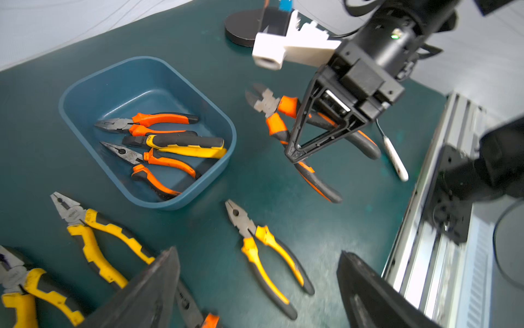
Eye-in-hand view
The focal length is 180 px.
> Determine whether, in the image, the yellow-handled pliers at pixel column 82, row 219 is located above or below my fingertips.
Above.
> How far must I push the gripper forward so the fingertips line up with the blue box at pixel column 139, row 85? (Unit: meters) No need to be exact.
Approx. 0.30 m.
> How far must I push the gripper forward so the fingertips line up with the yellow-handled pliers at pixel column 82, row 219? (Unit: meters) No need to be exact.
Approx. 0.12 m.
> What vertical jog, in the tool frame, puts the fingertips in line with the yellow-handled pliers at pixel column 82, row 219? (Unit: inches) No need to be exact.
3 in down.
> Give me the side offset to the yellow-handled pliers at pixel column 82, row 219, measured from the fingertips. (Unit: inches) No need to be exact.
9 in to the left.
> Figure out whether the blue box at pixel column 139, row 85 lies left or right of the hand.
Left.
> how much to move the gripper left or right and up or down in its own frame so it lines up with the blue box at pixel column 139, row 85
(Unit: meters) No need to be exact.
0.22 m to the left, 0.05 m up.
